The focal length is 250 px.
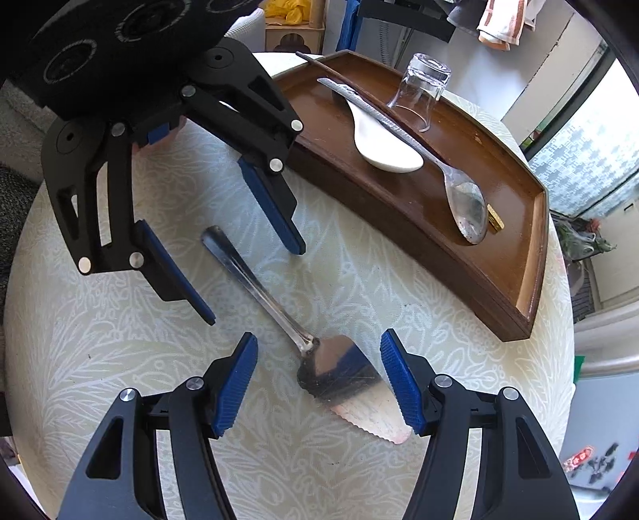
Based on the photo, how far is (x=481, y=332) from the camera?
0.139 metres

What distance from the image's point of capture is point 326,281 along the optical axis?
138 millimetres

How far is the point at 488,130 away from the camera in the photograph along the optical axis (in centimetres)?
17.2

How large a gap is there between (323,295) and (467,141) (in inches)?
8.17

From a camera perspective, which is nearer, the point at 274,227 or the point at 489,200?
the point at 274,227

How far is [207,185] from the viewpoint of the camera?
15.0 cm

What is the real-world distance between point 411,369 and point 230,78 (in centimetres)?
15.5

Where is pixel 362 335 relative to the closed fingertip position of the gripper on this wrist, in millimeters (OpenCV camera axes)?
(23, 0, 2)

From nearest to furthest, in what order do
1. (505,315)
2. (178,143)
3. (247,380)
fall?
(247,380)
(505,315)
(178,143)

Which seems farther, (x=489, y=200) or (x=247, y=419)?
(x=489, y=200)

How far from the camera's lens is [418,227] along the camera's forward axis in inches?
4.94

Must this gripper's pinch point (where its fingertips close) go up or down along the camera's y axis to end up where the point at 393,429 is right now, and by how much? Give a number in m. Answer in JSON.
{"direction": "down", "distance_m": 0.056}

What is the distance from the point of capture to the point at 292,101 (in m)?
0.176

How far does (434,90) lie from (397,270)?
145 millimetres

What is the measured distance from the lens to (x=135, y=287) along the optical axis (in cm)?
12.4

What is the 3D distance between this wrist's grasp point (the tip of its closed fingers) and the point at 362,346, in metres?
0.024

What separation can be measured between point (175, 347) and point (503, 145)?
0.319 meters

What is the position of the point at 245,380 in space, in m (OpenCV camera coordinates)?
(-0.031, 0.047, 0.093)

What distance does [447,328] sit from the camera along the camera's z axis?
137 millimetres

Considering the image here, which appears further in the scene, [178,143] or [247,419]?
[178,143]

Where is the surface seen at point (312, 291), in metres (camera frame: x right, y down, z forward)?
(-0.003, 0.012, 0.136)

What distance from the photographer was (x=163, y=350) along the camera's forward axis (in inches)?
4.55

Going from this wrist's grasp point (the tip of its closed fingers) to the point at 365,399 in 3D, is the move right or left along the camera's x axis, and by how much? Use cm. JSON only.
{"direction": "right", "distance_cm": 2.4}

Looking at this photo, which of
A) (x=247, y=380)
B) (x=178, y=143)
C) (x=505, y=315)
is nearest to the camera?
(x=247, y=380)

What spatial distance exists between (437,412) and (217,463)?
12.2 cm

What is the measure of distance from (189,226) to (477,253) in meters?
0.195

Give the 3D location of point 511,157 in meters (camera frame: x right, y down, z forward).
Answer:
(0.195, -0.112, 0.171)
